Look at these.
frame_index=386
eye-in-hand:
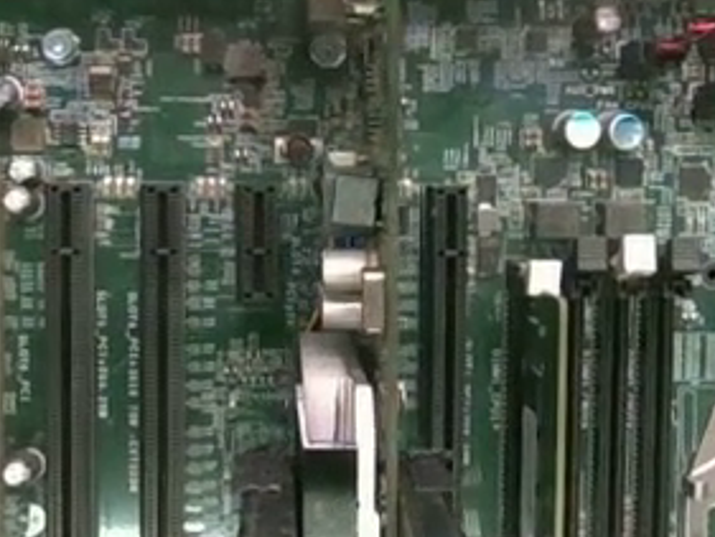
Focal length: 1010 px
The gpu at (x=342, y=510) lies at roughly 14 centimetres from the camera.
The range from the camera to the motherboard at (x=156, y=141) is 22 centimetres.
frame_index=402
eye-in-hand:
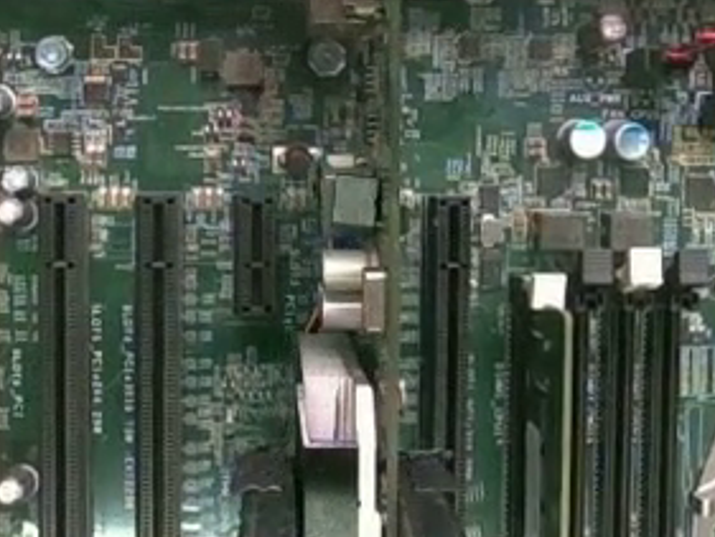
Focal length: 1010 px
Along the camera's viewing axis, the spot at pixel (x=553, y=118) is 22 centimetres out.
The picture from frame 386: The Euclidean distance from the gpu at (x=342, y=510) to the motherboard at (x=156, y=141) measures 11 centimetres.
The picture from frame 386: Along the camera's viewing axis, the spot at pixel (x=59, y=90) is 21 centimetres out.
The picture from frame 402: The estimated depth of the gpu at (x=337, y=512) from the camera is 14 centimetres.
